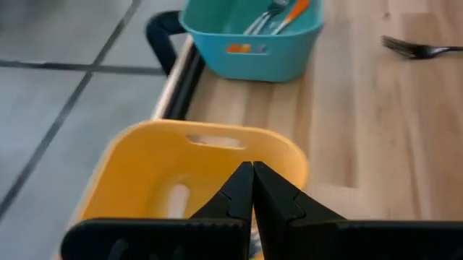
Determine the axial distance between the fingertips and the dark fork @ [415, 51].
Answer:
187 millimetres
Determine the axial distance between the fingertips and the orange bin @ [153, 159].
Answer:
94 millimetres
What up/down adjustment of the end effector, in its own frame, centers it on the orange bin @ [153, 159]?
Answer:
Down by 41 millimetres
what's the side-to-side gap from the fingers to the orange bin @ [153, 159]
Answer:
Left by 82 millimetres
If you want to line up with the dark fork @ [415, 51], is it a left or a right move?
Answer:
Right
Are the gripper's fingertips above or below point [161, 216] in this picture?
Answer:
Above
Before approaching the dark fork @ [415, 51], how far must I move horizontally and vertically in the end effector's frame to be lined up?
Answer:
Right by 200 millimetres, up by 51 millimetres
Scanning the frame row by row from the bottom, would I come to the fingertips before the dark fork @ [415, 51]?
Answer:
Yes
